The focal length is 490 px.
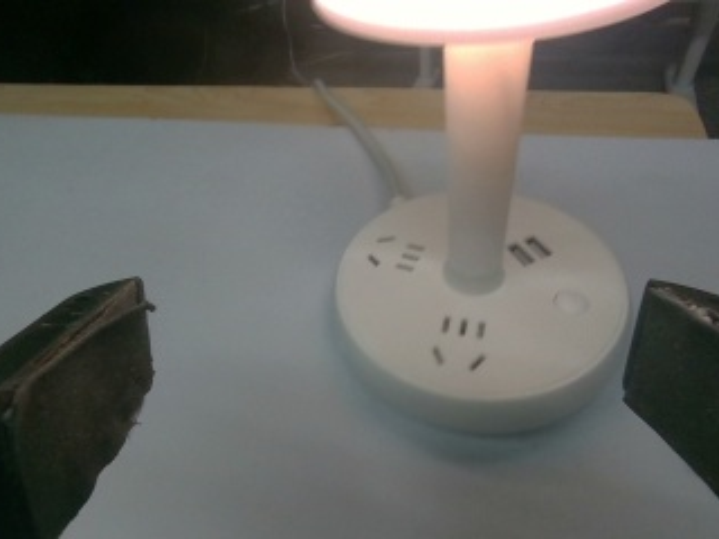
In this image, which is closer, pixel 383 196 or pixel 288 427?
pixel 288 427

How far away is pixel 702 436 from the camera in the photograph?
0.076 m

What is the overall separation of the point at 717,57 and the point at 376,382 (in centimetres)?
200.4

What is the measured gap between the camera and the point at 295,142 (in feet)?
1.139

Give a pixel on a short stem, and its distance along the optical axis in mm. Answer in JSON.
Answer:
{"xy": [481, 169], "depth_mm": 157}

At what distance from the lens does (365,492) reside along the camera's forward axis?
176mm

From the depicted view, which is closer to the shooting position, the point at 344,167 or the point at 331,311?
the point at 331,311

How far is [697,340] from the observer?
75mm

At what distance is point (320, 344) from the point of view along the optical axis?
22.3 cm

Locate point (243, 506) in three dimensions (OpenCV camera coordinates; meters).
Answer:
(-0.042, 0.087, 0.176)

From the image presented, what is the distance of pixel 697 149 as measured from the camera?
29.6cm

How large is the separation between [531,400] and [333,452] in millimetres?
75

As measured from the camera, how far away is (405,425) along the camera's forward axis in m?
0.193

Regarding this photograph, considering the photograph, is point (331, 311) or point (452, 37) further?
point (331, 311)

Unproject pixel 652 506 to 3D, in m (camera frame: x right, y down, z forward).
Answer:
(0.096, 0.078, 0.164)

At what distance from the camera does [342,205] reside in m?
0.293

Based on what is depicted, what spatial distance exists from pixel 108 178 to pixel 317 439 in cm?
25.9

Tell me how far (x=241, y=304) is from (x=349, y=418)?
0.085m
